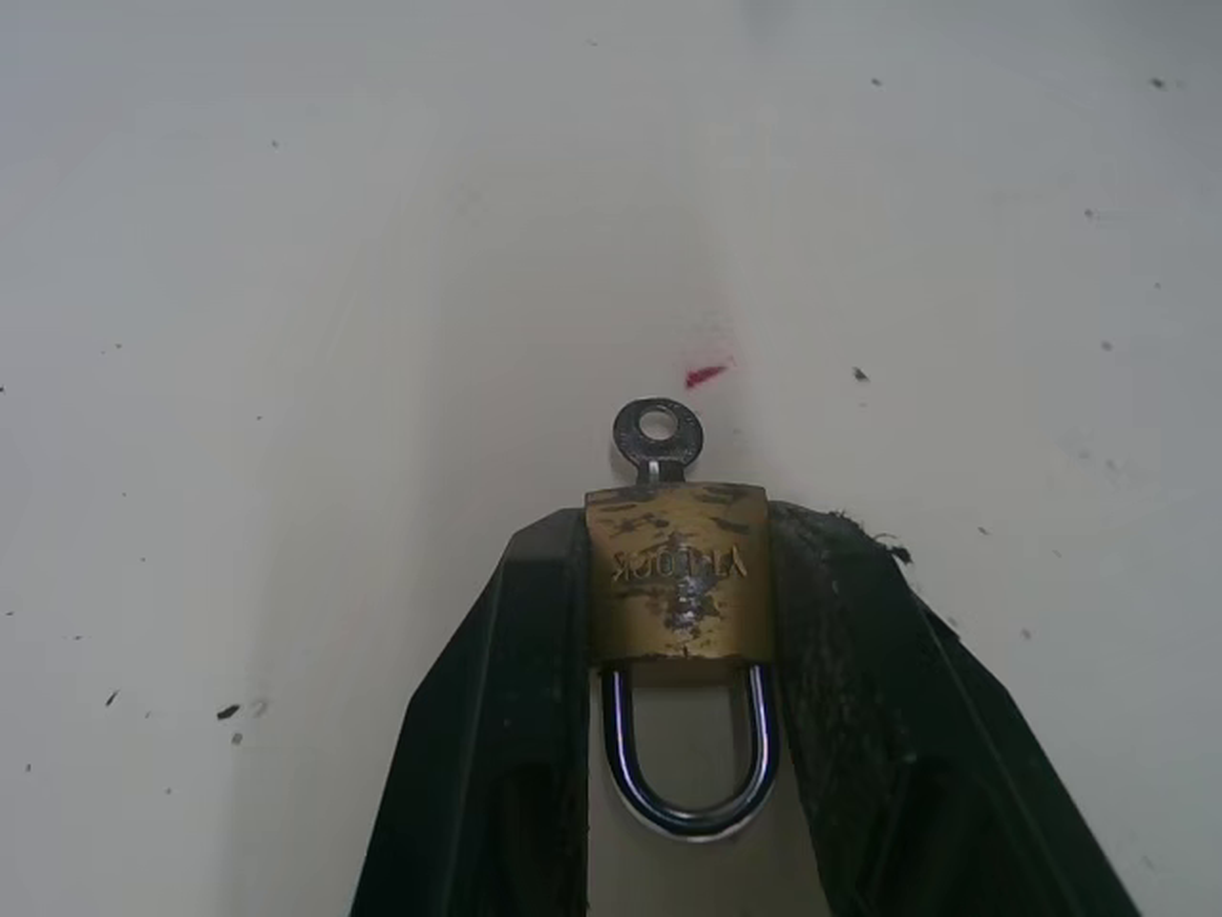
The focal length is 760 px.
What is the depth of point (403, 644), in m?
0.103
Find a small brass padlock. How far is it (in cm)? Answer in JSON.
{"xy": [680, 577], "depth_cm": 8.8}
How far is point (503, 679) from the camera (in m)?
0.066
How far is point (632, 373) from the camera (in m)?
0.118
